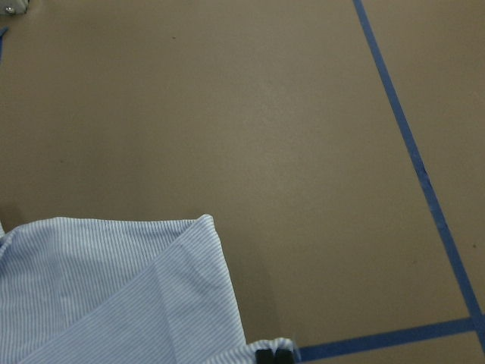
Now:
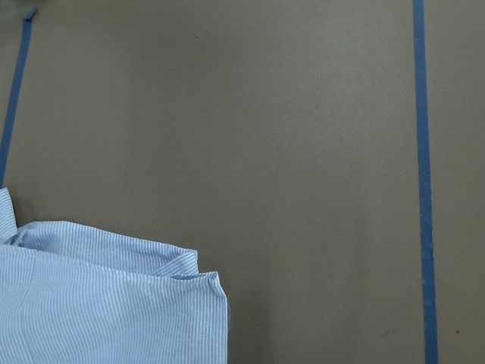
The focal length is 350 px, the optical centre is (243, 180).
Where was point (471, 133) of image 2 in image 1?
[428, 85]
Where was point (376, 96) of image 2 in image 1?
[344, 67]
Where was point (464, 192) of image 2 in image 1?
[438, 129]
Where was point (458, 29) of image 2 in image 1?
[393, 13]
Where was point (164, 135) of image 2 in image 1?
[157, 122]
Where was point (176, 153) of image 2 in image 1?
[173, 136]
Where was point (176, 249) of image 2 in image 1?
[189, 223]
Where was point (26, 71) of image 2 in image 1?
[0, 84]
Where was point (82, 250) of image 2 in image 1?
[84, 243]
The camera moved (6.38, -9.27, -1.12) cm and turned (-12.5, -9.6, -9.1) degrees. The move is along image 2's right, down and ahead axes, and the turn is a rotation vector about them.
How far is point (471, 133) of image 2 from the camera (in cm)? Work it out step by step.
In image 1: (428, 85)
Lens distortion: small
Without the rotation = (428, 85) rotated by (12.5, 9.6, 9.1) degrees = (555, 22)
Parallax in y = 22 - 133 = -111 px
Pixels from centre = 22 - 180 = -158 px
Depth = (focal length * move down - pixels from centre * move ahead) / parallax = (350 * (-9.27) - (-158) * (-1.12)) / (-111) = (-3244.5 - 176.96) / (-111) = -3421.46 / (-111) = 30.8 cm
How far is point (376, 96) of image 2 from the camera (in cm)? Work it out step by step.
In image 1: (344, 67)
Lens distortion: small
Without the rotation = (344, 67) rotated by (12.5, 9.6, 9.1) degrees = (453, -11)
Parallax in y = -11 - 96 = -107 px
Pixels from centre = -11 - 180 = -191 px
Depth = (focal length * move down - pixels from centre * move ahead) / parallax = (350 * (-9.27) - (-191) * (-1.12)) / (-107) = (-3244.5 - 213.92) / (-107) = -3458.42 / (-107) = 32.3 cm
